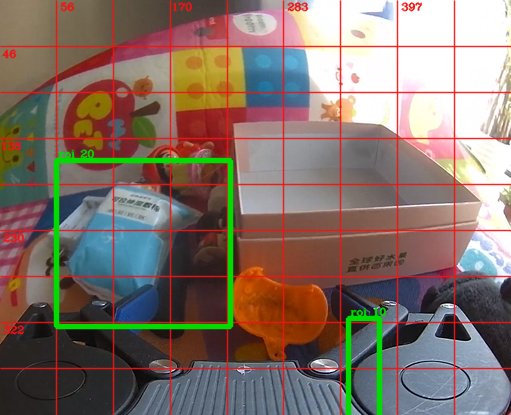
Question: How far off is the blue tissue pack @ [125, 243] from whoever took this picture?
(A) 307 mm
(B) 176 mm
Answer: (B) 176 mm

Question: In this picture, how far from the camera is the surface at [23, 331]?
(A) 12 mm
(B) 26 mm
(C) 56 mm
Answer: (C) 56 mm

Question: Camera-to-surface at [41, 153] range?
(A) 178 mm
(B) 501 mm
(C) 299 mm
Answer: (C) 299 mm

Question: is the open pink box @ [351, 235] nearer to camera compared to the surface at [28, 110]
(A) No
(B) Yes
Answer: (B) Yes

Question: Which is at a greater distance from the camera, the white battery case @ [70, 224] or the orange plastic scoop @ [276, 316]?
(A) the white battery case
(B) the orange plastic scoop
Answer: (A) the white battery case

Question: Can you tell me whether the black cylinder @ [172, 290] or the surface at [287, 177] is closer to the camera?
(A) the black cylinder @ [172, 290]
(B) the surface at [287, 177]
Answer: (A) the black cylinder @ [172, 290]

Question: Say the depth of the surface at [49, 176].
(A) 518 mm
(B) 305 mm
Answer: (B) 305 mm

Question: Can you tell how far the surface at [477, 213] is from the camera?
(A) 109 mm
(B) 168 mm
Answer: (B) 168 mm

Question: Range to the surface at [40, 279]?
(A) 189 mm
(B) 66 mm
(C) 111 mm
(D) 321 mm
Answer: (A) 189 mm

